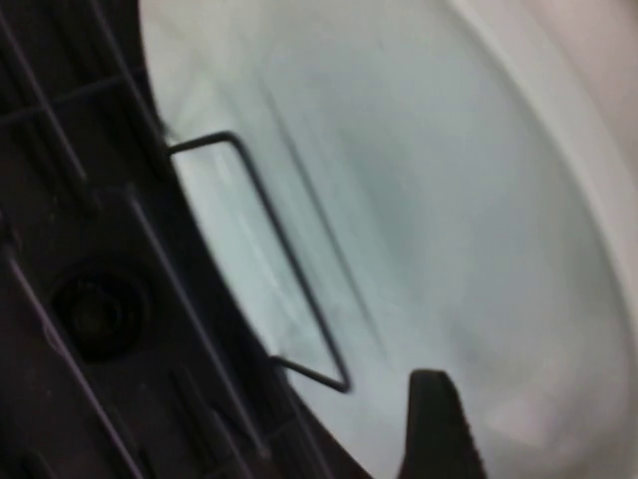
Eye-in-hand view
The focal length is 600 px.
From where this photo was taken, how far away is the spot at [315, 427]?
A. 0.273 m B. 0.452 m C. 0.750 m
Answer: A.
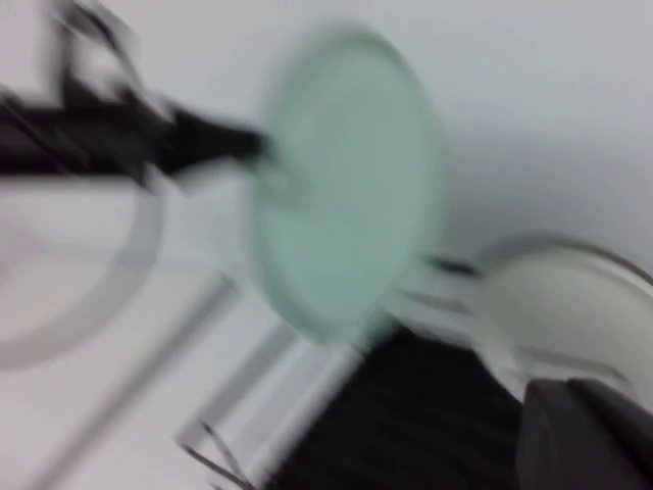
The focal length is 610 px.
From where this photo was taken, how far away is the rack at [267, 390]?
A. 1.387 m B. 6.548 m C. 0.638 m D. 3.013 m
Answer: C.
